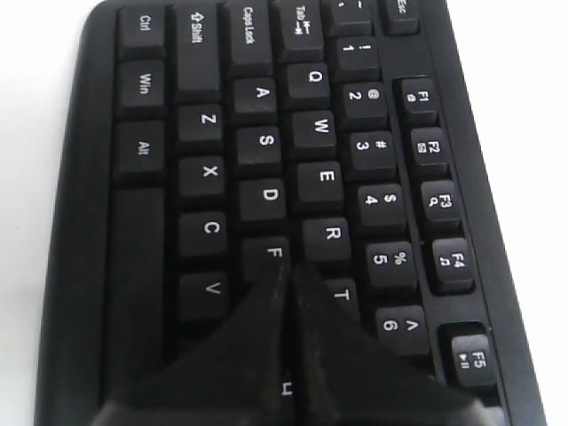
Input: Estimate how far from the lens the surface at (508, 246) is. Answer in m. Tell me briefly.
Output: The surface at (508, 246) is at a depth of 0.161 m.
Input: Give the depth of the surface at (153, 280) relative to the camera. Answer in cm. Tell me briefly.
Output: In camera coordinates, the surface at (153, 280) has a depth of 13.2 cm.
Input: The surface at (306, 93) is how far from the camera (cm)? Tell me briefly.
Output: The distance between the lens and the surface at (306, 93) is 15.3 cm.
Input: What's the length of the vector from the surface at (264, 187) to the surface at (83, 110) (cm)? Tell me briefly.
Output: Measured in 3D, the distance from the surface at (264, 187) to the surface at (83, 110) is 7.0 cm.
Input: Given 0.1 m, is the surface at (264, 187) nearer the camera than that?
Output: nope
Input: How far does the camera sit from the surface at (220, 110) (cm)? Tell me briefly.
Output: The range from the camera to the surface at (220, 110) is 15.0 cm.
